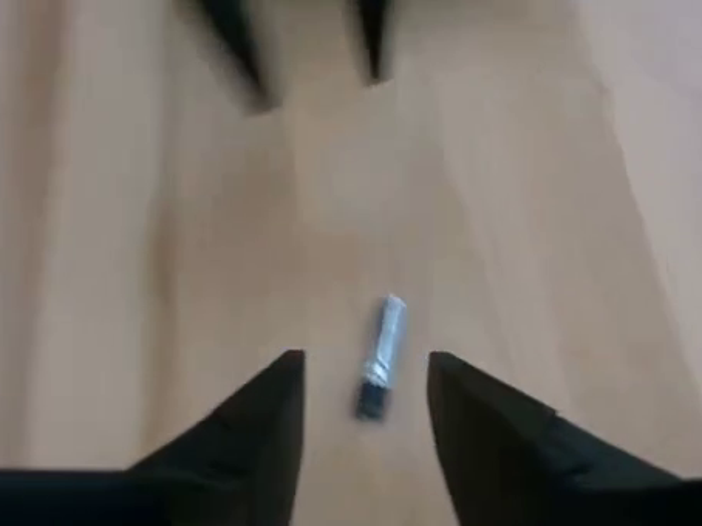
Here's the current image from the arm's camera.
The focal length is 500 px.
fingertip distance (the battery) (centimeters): 7.3
